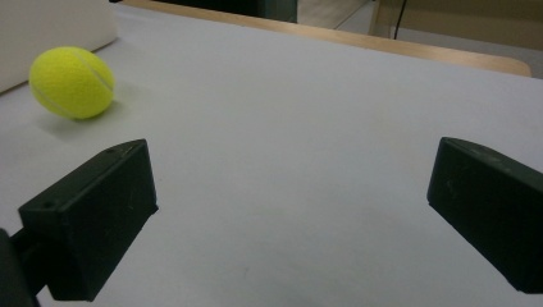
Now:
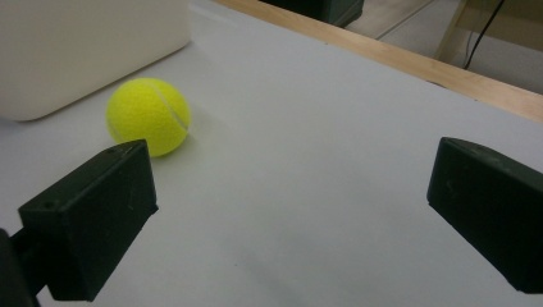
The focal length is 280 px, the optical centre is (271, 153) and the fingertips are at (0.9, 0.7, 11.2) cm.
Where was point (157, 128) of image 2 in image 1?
[79, 83]
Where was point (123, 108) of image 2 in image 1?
[44, 67]
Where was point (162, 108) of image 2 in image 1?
[81, 66]
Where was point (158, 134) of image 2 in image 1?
[81, 90]
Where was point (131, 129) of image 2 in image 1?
[53, 86]
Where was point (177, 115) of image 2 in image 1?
[98, 74]
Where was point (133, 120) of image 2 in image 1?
[55, 78]
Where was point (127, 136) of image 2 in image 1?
[51, 94]
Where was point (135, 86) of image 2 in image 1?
[54, 51]
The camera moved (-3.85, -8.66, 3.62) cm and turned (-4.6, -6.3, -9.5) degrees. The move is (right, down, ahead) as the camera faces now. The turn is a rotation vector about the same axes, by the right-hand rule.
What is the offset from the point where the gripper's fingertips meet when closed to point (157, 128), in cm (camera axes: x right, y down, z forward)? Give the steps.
Match in image 1: (79, 83)
Lens distortion: small
Without the rotation = (79, 83) rotated by (4.6, 6.3, 9.5) degrees = (132, 37)
Parallax in y = 37 - 128 = -91 px
Pixels from centre = 37 - 153 = -116 px
Depth = (focal length * move down - pixels from centre * move ahead) / parallax = (280 * (-8.66) - (-116) * 3.62) / (-91) = (-2424.8 - (-419.92)) / (-91) = -2004.88 / (-91) = 22.0 cm
Right of the camera = (x - centre x) * depth / focal length = (157 - 271) * 22.0 / 280 = -9.0 cm
Down from the camera = (y - centre y) * depth / focal length = (128 - 153) * 22.0 / 280 = -2.0 cm
Offset = (right, down, depth) - fingertips = (-9.0, -2.0, 22.0) - (0.9, 0.7, 11.2) = (-9.9, -2.7, 10.8) cm
Is that point where the fingertips would close? no
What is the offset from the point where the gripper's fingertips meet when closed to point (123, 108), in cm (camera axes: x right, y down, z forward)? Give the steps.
Match in image 1: (44, 67)
Lens distortion: small
Without the rotation = (44, 67) rotated by (4.6, 6.3, 9.5) degrees = (103, 17)
Parallax in y = 17 - 108 = -91 px
Pixels from centre = 17 - 153 = -136 px
Depth = (focal length * move down - pixels from centre * move ahead) / parallax = (280 * (-8.66) - (-136) * 3.62) / (-91) = (-2424.8 - (-492.32)) / (-91) = -1932.48 / (-91) = 21.2 cm
Right of the camera = (x - centre x) * depth / focal length = (123 - 271) * 21.2 / 280 = -11.2 cm
Down from the camera = (y - centre y) * depth / focal length = (108 - 153) * 21.2 / 280 = -3.4 cm
Offset = (right, down, depth) - fingertips = (-11.2, -3.4, 21.2) - (0.9, 0.7, 11.2) = (-12.1, -4.1, 10.0) cm
Is that point where the fingertips would close? no
